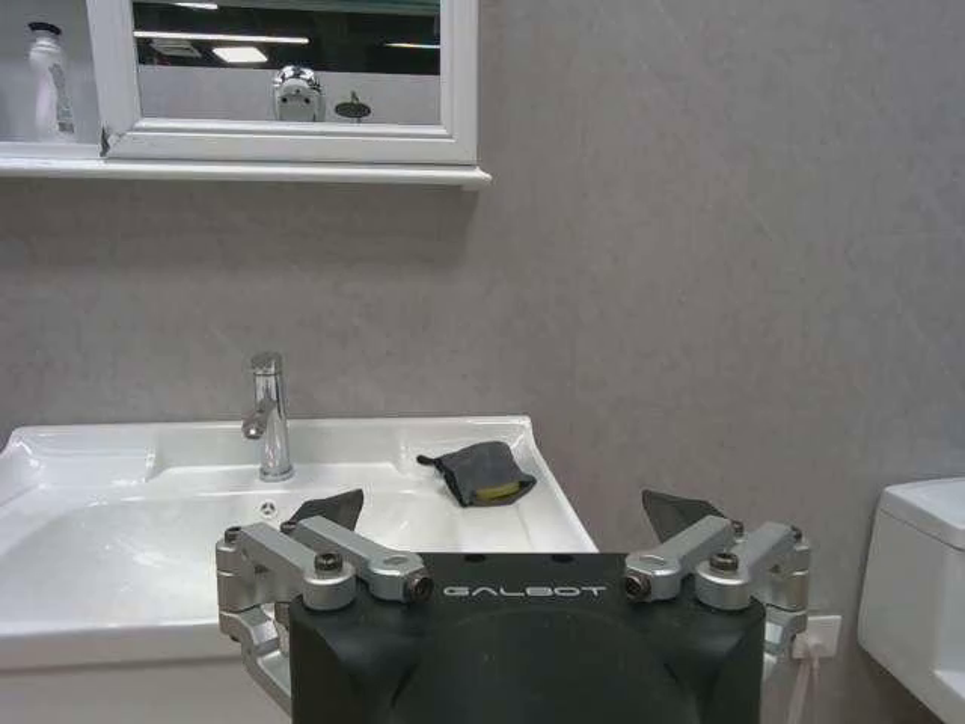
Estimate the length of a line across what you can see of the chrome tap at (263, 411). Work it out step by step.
Actual span ≈ 19.2 cm
Endpoints: (257, 354), (271, 480)
Apparent span = √((271 − 257)² + (480 − 354)²) = 127 px
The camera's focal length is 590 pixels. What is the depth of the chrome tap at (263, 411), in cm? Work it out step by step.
Depth = focal length × actual span ÷ apparent span = 590 × 19.2 ÷ 127 = 89.2 cm
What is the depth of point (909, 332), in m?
1.011
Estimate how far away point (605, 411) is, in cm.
99.2
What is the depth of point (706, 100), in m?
0.896
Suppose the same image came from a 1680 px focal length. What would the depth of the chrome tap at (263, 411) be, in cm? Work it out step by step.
Depth = focal length × actual span ÷ apparent span = 1680 × 19.2 ÷ 127 = 254.0 cm
